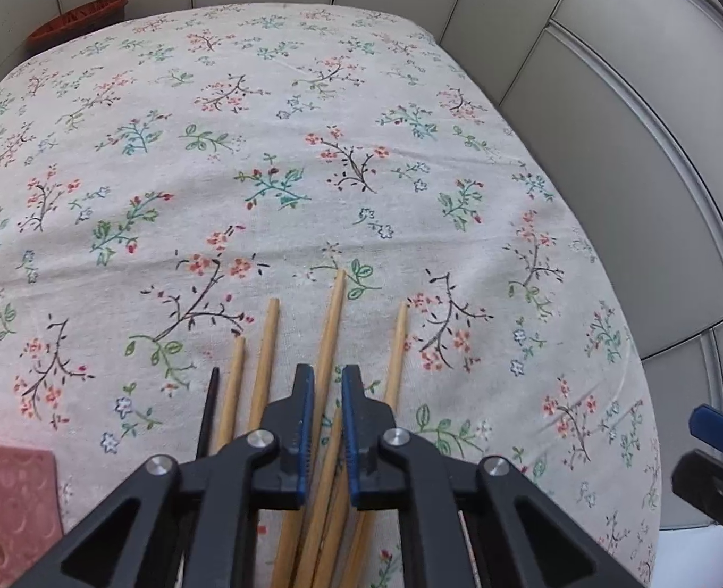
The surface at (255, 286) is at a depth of 14 cm.
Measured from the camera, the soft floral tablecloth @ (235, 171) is 17 cm away.
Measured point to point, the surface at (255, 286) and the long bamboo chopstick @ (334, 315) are 4 cm apart.
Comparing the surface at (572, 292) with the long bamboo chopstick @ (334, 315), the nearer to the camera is the long bamboo chopstick @ (334, 315).
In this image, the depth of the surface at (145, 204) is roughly 14 cm.
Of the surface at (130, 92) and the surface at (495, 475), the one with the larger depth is the surface at (130, 92).
